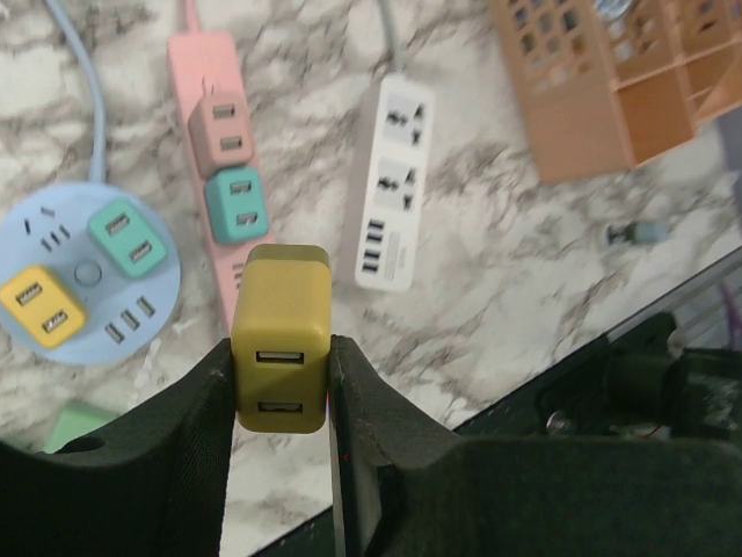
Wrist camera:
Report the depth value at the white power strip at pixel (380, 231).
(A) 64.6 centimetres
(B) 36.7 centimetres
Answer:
B
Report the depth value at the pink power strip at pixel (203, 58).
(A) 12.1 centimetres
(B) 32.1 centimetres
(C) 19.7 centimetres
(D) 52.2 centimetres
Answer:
B
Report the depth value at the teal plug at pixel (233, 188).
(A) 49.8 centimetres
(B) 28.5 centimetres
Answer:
B
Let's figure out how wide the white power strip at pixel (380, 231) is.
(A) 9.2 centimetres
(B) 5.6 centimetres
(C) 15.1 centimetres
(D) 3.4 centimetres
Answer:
B
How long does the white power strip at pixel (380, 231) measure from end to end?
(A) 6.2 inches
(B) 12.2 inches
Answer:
A
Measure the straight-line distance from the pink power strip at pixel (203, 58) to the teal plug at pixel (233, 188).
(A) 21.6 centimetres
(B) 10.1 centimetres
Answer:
B
